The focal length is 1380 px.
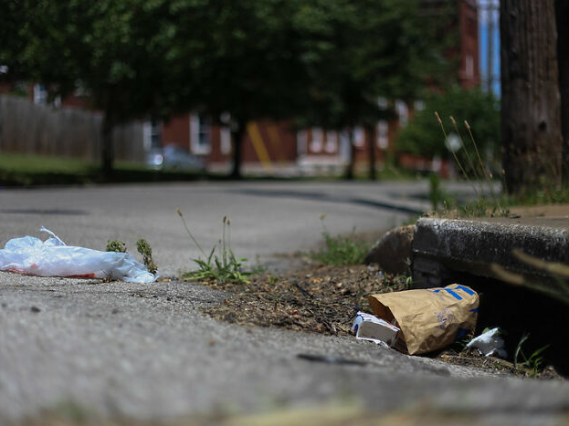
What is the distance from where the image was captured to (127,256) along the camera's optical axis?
29.7ft

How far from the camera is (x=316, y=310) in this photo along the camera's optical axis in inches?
328

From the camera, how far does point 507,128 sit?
1505 cm

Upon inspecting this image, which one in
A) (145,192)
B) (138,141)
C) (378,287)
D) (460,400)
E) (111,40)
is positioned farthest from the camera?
(138,141)

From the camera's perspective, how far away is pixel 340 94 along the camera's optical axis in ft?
188

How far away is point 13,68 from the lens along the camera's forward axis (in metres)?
30.9

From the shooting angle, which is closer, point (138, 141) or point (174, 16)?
point (174, 16)

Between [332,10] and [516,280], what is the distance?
4721 centimetres

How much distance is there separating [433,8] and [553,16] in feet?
192

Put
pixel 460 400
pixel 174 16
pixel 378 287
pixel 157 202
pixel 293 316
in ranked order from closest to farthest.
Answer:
pixel 460 400
pixel 293 316
pixel 378 287
pixel 157 202
pixel 174 16

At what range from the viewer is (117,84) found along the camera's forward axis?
39.2 metres

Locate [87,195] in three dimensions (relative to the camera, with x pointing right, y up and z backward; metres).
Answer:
(-3.27, 0.29, -22.90)

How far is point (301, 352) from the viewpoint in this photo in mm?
5508

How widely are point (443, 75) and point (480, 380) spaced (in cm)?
5741

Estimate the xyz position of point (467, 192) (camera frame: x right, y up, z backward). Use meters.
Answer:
(4.16, 0.48, -31.50)

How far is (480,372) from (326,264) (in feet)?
15.6

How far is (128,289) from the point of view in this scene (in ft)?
26.8

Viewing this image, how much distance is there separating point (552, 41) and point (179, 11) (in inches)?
1028

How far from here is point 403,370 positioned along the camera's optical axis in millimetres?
5635

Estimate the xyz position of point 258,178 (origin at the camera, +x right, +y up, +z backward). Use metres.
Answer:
(-1.00, 1.31, -52.25)

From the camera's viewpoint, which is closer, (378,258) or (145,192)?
(378,258)

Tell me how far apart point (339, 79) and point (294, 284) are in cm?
4472

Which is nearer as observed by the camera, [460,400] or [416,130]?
[460,400]
